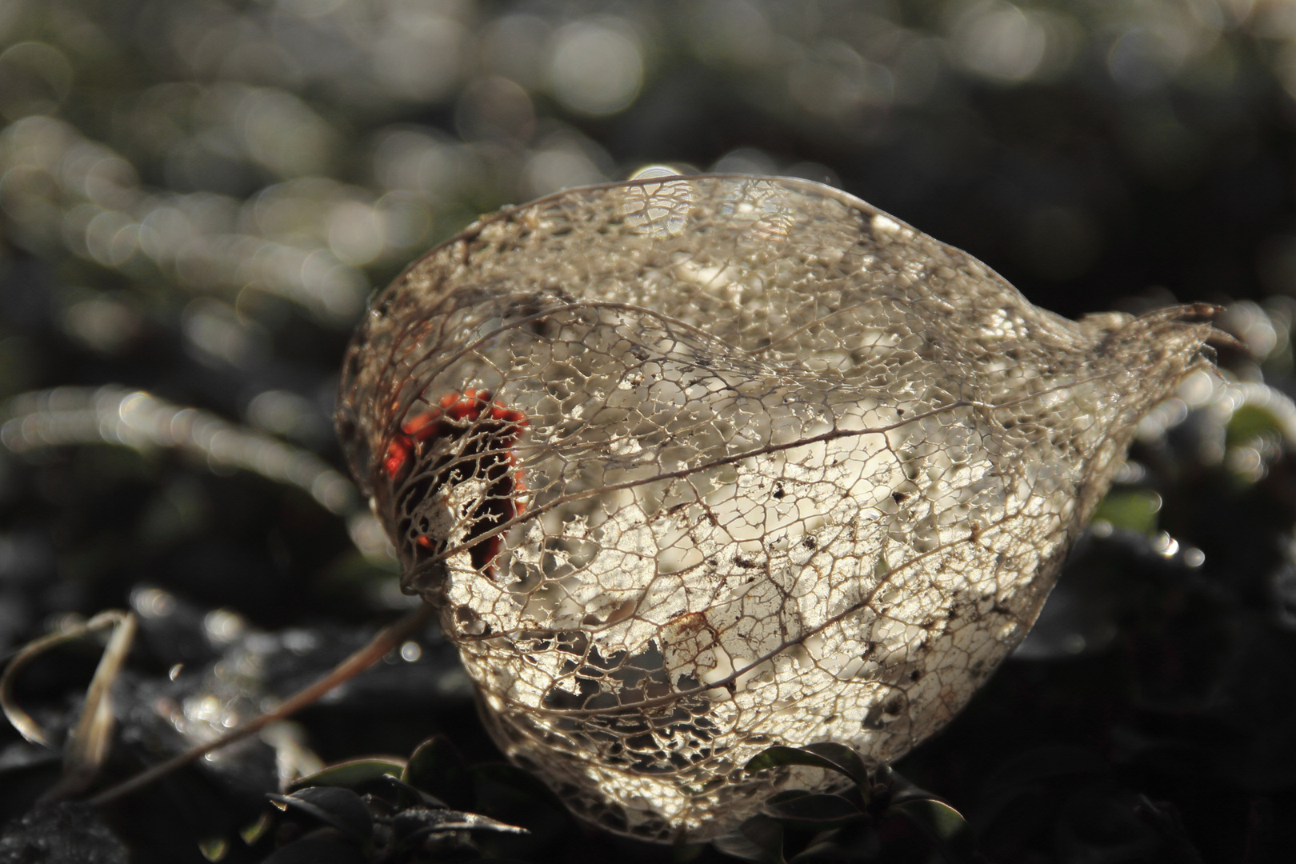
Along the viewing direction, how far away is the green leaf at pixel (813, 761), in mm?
about 67 millimeters

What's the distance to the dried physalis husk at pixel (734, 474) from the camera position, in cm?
about 6.8 centimeters

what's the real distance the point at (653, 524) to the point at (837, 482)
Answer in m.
about 0.010 meters

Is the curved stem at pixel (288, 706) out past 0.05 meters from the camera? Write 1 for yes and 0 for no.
1

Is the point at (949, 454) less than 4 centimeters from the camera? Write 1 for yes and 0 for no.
0

